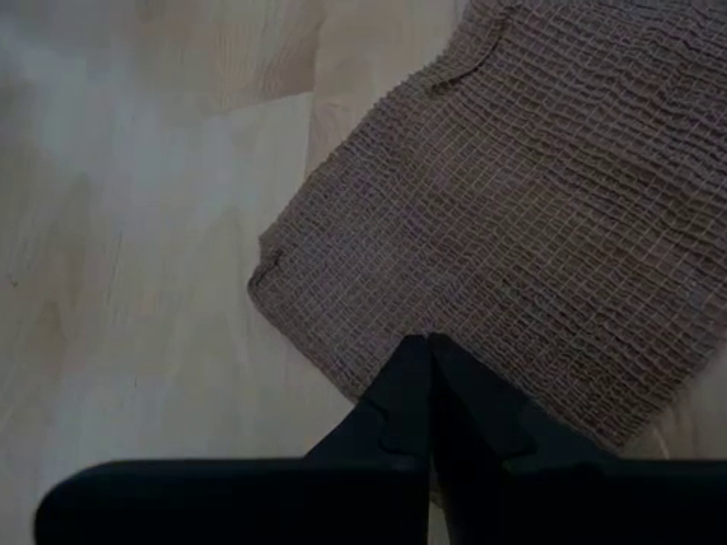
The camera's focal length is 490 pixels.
From the fingertips, the distance to the bandage comes to 0.045 m.
